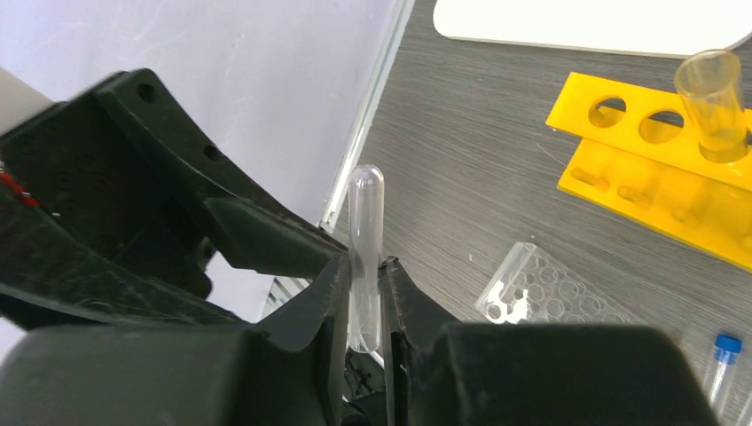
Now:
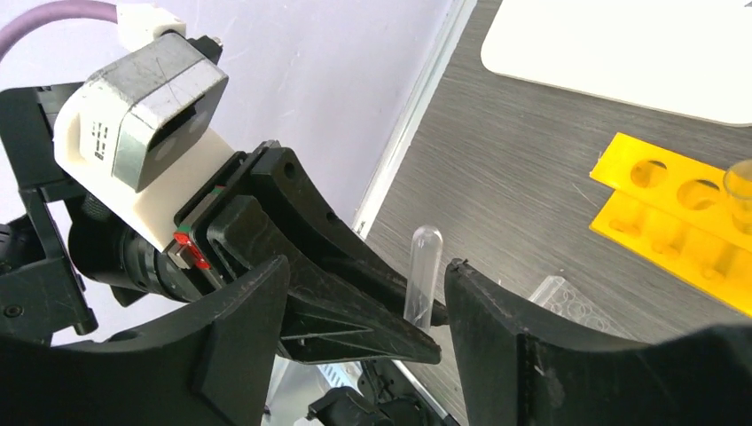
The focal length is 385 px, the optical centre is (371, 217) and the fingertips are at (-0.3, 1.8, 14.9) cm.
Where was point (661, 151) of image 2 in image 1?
[618, 85]
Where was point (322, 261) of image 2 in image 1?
[204, 204]
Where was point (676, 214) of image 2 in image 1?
[639, 152]
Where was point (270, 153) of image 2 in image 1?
[125, 76]
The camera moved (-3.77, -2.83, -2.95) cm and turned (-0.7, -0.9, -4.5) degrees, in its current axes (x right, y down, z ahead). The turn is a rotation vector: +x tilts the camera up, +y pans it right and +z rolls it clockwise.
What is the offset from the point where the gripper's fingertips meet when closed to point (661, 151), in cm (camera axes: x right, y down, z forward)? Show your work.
Match in image 1: (618, 85)
Lens distortion: small
Corrected for the turn = (618, 85) rotated by (0.7, 0.9, 4.5) degrees = (638, 99)
Parallax in y = 99 - 151 = -52 px
Pixels from centre = 99 - 217 = -118 px
Depth = (focal length * move down - pixels from centre * move ahead) / parallax = (385 * (-2.83) - (-118) * (-2.95)) / (-52) = (-1089.55 - 348.1) / (-52) = -1437.65 / (-52) = 27.6 cm
Right of the camera: about 21.1 cm
Down from the camera: about -4.9 cm
Offset = (right, down, depth) - fingertips = (21.1, -4.9, 27.6) - (-0.3, 1.8, 14.9) = (21.4, -6.7, 12.7) cm
Between the fingers? no
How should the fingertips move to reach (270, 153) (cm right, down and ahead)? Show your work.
Match in image 1: (125, 76)
Lens distortion: small
Corrected for the turn = (125, 76) rotated by (0.7, 0.9, 4.5) degrees = (144, 53)
Parallax in x = 144 - 270 = -126 px
Pixels from centre = 144 - 371 = -227 px
Depth = (focal length * move right - pixels from centre * move ahead) / parallax = (385 * (-3.77) - (-227) * (-2.95)) / (-126) = (-1451.45 - 669.65) / (-126) = -2121.1 / (-126) = 16.8 cm
Right of the camera = (x - centre x) * depth / focal length = (270 - 371) * 16.8 / 385 = -4.4 cm
Down from the camera = (y - centre y) * depth / focal length = (153 - 217) * 16.8 / 385 = -2.8 cm
Offset = (right, down, depth) - fingertips = (-4.4, -2.8, 16.8) - (-0.3, 1.8, 14.9) = (-4.1, -4.6, 1.9) cm
Between the fingers? no
